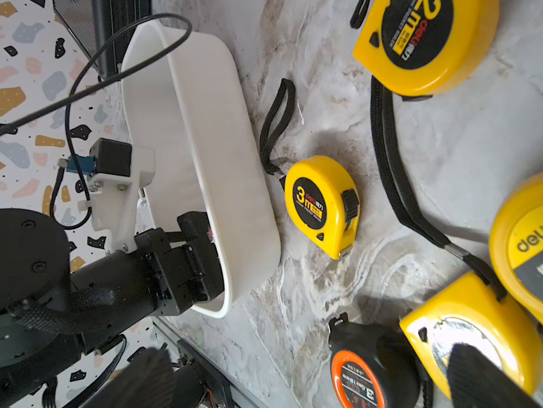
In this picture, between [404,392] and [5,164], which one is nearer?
[404,392]

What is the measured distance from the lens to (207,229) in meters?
0.28

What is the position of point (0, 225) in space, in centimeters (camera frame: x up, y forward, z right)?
(-0.9, 19.3, -14.0)

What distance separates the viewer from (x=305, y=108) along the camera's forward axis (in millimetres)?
236

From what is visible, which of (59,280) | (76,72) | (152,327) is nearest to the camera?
(59,280)

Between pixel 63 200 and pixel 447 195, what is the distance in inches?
31.28

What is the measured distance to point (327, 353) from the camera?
0.29 meters

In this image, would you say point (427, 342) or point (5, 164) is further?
point (5, 164)

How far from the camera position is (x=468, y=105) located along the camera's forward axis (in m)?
0.14

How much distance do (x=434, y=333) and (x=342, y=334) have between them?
70mm

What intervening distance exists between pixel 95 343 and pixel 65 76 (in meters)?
0.68

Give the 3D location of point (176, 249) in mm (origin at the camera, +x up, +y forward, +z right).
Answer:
(-32, 274, -72)

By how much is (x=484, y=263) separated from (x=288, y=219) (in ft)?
0.55

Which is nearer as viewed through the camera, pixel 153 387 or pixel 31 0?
pixel 153 387

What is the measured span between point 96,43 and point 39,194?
0.44m

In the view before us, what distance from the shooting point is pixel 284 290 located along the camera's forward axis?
324mm

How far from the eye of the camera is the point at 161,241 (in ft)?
0.88

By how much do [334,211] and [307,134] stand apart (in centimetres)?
6.8

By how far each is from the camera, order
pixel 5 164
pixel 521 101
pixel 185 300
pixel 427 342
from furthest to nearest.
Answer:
pixel 5 164 > pixel 185 300 > pixel 427 342 > pixel 521 101

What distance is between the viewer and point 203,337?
560 millimetres

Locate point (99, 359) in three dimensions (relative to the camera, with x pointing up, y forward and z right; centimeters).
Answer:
(-31.4, 80.8, -37.0)

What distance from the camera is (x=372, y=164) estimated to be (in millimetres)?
199

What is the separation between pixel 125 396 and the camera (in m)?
0.08
